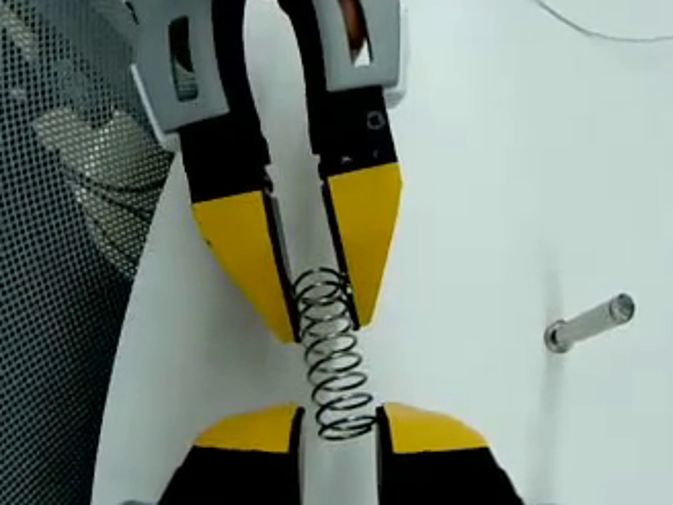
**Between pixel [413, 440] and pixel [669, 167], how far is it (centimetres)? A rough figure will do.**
27 centimetres

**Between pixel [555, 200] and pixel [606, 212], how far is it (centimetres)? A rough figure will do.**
4 centimetres

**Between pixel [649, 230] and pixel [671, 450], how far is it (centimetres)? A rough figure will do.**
13 centimetres

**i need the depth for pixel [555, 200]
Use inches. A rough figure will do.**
9 inches

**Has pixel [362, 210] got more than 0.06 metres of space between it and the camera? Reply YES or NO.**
YES

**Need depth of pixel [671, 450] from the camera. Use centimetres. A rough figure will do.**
17 centimetres

